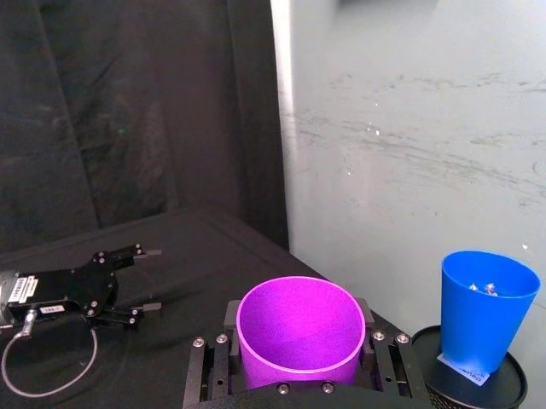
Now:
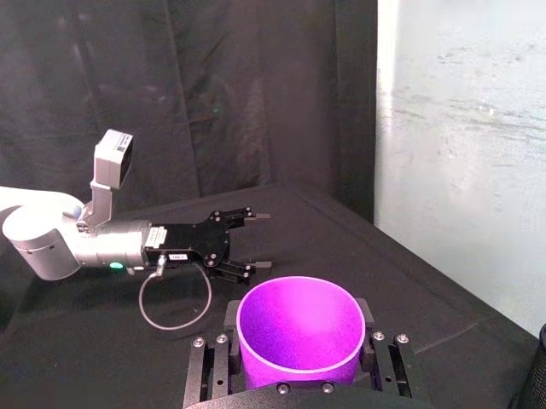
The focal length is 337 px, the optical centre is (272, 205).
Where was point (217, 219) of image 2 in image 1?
[102, 261]
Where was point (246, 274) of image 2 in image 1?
[132, 320]
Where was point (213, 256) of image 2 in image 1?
[94, 303]
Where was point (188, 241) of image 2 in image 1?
[64, 290]
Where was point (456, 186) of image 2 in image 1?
[356, 201]
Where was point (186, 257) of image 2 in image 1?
[62, 308]
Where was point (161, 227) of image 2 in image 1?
[31, 277]
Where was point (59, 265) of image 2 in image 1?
out of view
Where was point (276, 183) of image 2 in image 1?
[184, 208]
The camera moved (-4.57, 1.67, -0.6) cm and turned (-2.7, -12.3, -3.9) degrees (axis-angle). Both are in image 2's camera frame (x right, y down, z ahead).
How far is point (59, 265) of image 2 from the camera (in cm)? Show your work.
Match in image 1: out of view, so can't triangulate
Depth by eye ≈ 39.3 cm
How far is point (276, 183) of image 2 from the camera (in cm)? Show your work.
Match in image 1: (184, 208)
Lens distortion: small
Without the rotation = (184, 208) rotated by (2.7, 12.3, 3.9) degrees = (259, 189)
Shift in x = 259 - 276 = -17 px
Pixels from centre = 259 - 272 = -13 px
Depth = (focal length · move right - pixels from centre · move ahead) / shift = (337 · (-4.57) - (-13) · (-0.6)) / (-17) = (-1540.09 - 7.8) / (-17) = -1547.89 / (-17) = 91.1 cm
